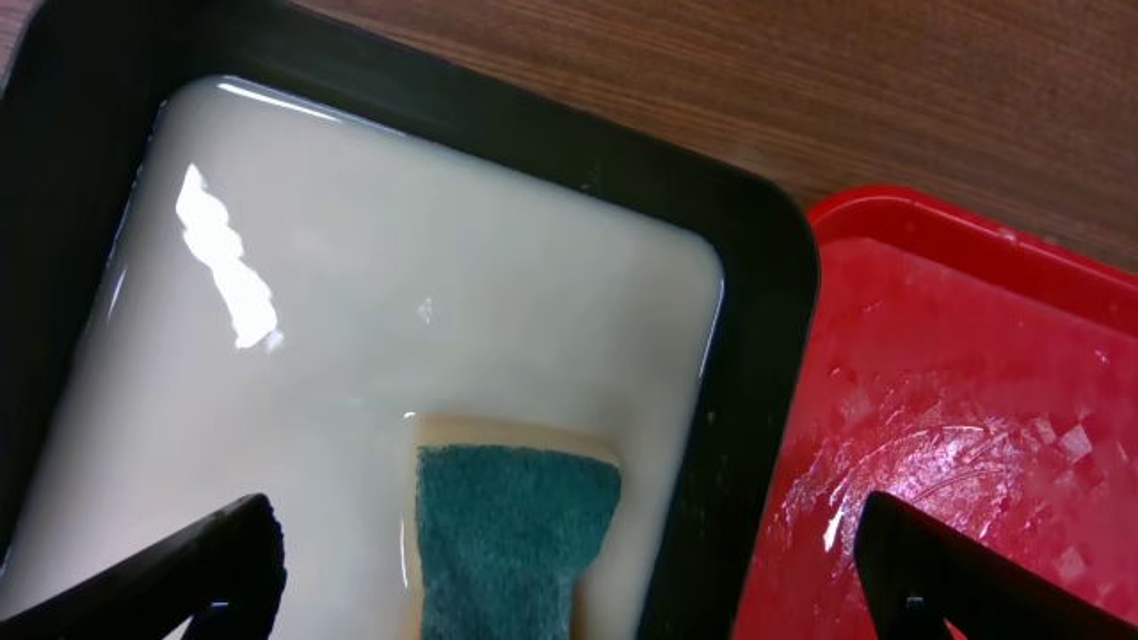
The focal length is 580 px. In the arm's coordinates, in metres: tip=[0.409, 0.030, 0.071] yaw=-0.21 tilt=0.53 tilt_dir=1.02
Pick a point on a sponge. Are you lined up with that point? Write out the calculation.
Sponge: pixel (516, 480)
Spot straight below the gripper: (527, 464)
Gap right in the picture ≈ -0.002 m
Gap up in the picture ≈ -0.004 m
Picture right, in the arm's axes = (cos(yaw), sin(yaw)) = (cos(-0.21), sin(-0.21)) = (0.978, -0.208)
Picture up, in the arm's axes = (-sin(yaw), cos(yaw)) = (0.208, 0.978)
Move = gap right · picture right + gap up · picture up = -0.002 · (0.978, -0.208) + (-0.004) · (0.208, 0.978) = (-0.003, -0.003) m
New position = tip + move = (0.409, 0.030) + (-0.003, -0.003) = (0.406, 0.027) m
Length of the move = √((-0.003)² + (-0.003)²) = 0.004 m
Lined up (within 0.02 m)? 0.004 < 0.02, so yes
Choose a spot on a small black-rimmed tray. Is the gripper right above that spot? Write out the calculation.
Small black-rimmed tray: pixel (109, 54)
Spot straight below the gripper: (527, 464)
Gap right in the picture ≈ -0.098 m
Gap up in the picture ≈ 0.097 m
Picture right, in the arm's axes = (cos(yaw), sin(yaw)) = (cos(-0.21), sin(-0.21)) = (0.978, -0.208)
Picture up, in the arm's axes = (-sin(yaw), cos(yaw)) = (0.208, 0.978)
Move = gap right · picture right + gap up · picture up = -0.098 · (0.978, -0.208) + 0.097 · (0.208, 0.978) = (-0.076, 0.115) m
New position = tip + move = (0.409, 0.030) + (-0.076, 0.115) = (0.333, 0.145) m
Length of the move = √((-0.076)² + 0.115²) = 0.138 m
Lined up (within 0.02 m)? 0.138 ≥ 0.02, so no
